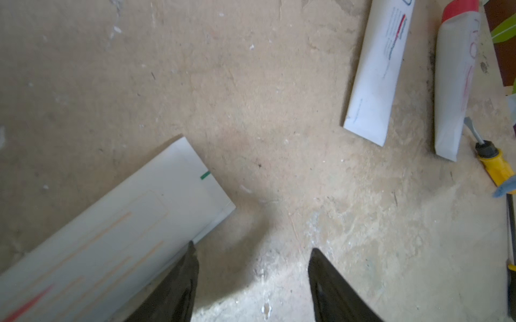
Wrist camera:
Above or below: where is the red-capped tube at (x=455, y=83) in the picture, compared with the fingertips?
Above

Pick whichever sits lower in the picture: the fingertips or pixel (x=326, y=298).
Pixel (x=326, y=298)

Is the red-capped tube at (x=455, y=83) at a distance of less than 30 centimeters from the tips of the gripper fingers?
Yes

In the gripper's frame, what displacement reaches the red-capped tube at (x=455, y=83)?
20.6 centimeters to the right / 6.9 centimeters up / 13.7 centimeters forward

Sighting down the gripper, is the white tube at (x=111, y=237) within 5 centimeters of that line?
No

